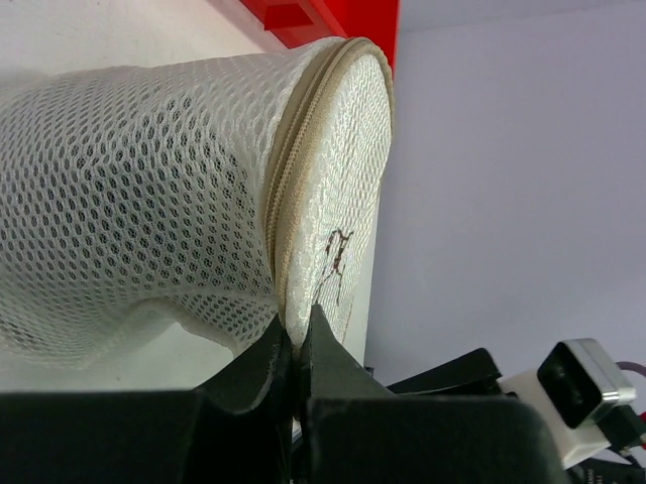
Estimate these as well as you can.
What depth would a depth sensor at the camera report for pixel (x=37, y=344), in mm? Pixel (x=37, y=344) appears at a camera distance of 192 millimetres.
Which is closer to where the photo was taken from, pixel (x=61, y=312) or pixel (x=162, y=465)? Between pixel (x=162, y=465) and pixel (x=61, y=312), the nearer to the camera turns out to be pixel (x=162, y=465).
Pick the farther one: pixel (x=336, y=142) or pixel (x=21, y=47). Seen from the camera, of pixel (x=336, y=142) and pixel (x=21, y=47) the further one is pixel (x=21, y=47).
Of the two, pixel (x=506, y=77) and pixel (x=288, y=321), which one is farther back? Of pixel (x=506, y=77) and pixel (x=288, y=321), the more distant from the viewpoint is pixel (x=506, y=77).
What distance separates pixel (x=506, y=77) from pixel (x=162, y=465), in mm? Measured point to point, pixel (x=506, y=77) and pixel (x=162, y=465) are 927 millimetres apart.
